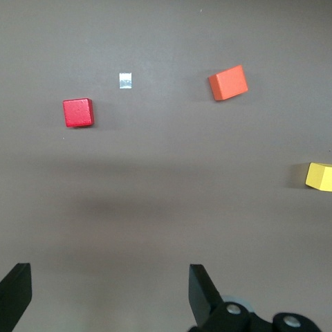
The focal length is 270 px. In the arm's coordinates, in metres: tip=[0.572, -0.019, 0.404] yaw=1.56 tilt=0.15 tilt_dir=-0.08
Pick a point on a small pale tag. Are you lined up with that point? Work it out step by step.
Small pale tag: at (126, 80)
Spot straight below the gripper: (125, 152)
Gap right in the picture: about 0.004 m
Gap up in the picture: about 0.143 m
Picture right, in the arm's axes = (cos(yaw), sin(yaw)) = (cos(1.56), sin(1.56)) = (0.011, 1.000)
Picture up, in the arm's axes = (-sin(yaw), cos(yaw)) = (-1.000, 0.011)
Move = gap right * picture right + gap up * picture up = 0.004 * (0.011, 1.000) + 0.143 * (-1.000, 0.011) = (-0.143, 0.006) m
Goal = tip + move = (0.572, -0.019) + (-0.143, 0.006) = (0.429, -0.013) m
Length of the move = sqrt((-0.143)^2 + 0.006^2) = 0.143 m
Lined up (within 0.02 m)? 0.143 >= 0.02, so no
